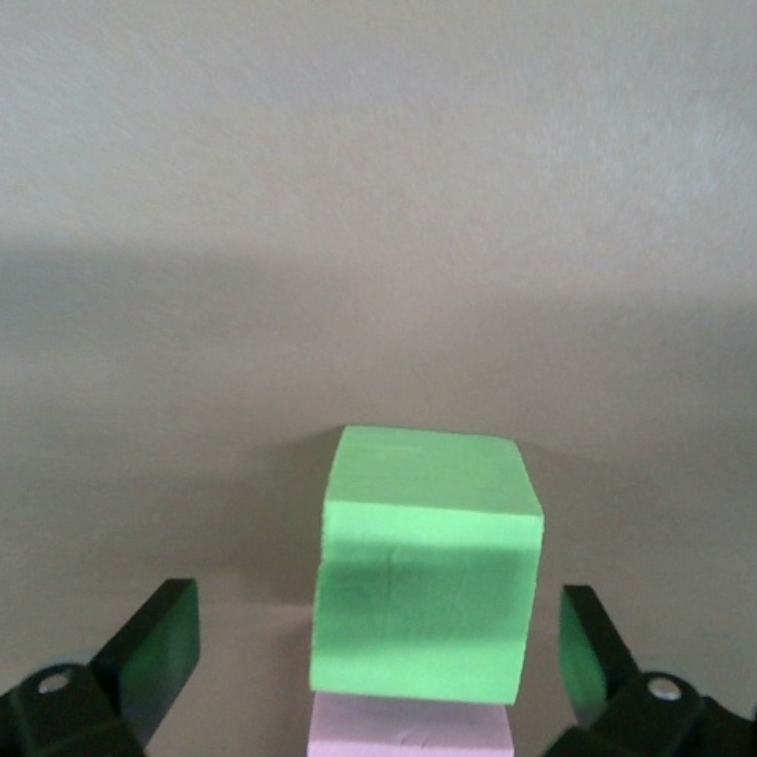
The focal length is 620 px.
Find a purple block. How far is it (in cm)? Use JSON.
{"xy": [408, 732], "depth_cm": 16.5}
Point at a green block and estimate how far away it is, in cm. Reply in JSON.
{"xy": [429, 570], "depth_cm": 15.1}
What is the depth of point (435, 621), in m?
0.154
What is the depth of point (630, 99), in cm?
18.9
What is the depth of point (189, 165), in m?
0.188
